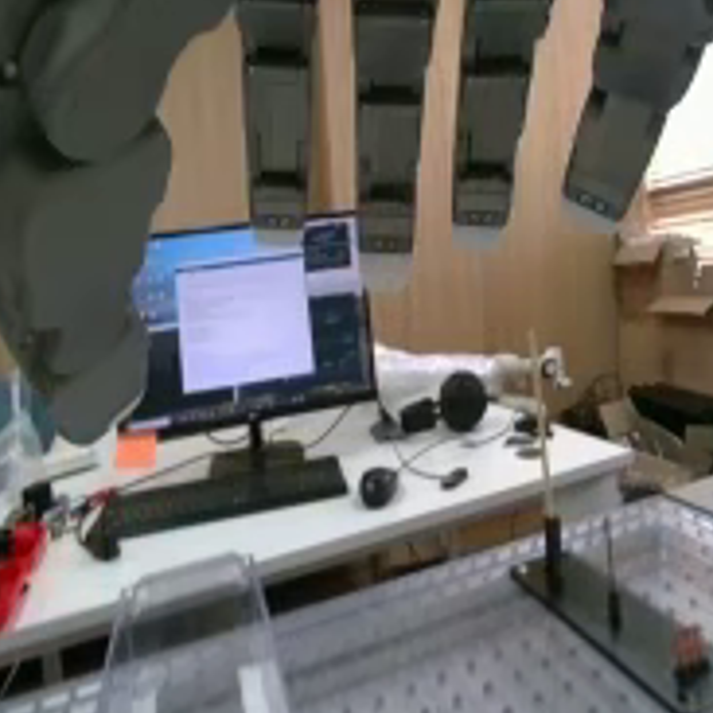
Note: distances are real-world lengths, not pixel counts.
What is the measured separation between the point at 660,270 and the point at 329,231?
8.614 feet

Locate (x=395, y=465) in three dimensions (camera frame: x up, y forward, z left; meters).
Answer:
(-0.160, 1.055, -0.077)

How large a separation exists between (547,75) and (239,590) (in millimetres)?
3241

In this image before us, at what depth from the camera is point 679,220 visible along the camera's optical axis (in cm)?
316.1

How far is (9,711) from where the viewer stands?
426 mm

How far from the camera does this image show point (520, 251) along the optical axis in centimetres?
309.2

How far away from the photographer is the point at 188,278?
3.633 ft

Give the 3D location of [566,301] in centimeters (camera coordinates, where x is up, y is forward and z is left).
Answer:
(25.2, 322.0, -128.2)

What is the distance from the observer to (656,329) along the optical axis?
3.087 metres

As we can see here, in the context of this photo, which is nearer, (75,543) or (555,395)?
(75,543)

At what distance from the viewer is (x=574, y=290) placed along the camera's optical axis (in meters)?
3.235

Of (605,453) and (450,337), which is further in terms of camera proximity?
(450,337)

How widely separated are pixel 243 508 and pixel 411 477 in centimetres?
30.1

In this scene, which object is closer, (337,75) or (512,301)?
(337,75)

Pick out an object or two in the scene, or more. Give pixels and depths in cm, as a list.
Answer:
- monitor (255,321): 112.7 cm

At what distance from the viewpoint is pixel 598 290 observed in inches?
129.52

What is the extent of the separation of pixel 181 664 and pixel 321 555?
0.375 meters

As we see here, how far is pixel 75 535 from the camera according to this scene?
91.0 centimetres
